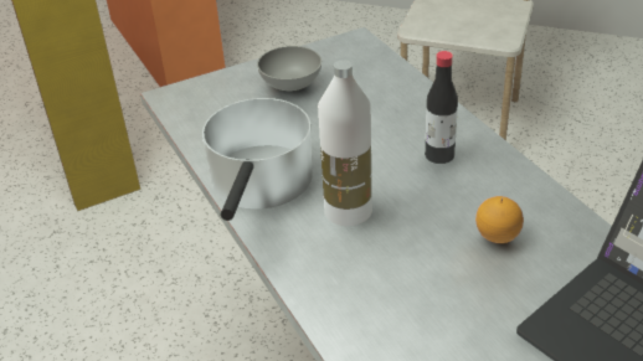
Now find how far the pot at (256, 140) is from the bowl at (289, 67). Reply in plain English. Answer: Best guess: 0.29 meters.
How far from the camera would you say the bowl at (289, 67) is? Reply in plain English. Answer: Somewhere near 1.87 meters.
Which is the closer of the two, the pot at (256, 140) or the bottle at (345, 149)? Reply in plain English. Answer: Going with the bottle.
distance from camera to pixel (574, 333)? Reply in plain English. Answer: Around 1.22 meters.
